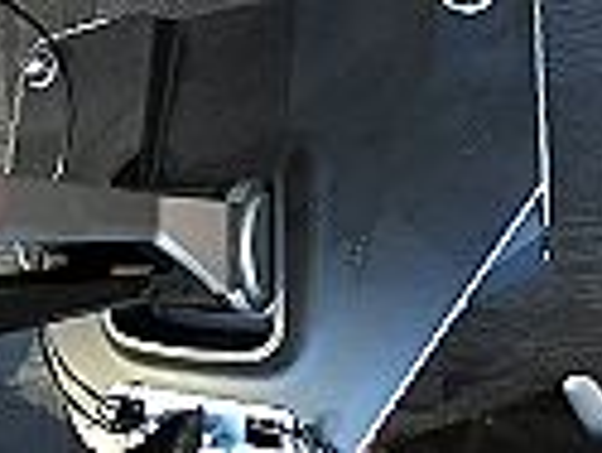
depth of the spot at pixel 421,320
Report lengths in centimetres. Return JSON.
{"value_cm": 39.1}
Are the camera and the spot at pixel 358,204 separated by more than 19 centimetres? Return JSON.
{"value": true}
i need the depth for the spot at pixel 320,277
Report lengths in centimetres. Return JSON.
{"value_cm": 41.9}
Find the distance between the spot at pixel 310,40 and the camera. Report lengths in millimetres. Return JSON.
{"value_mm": 464}
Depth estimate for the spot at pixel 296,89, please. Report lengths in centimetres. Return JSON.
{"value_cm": 46.1}
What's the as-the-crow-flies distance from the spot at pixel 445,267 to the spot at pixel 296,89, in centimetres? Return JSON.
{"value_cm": 24.1}
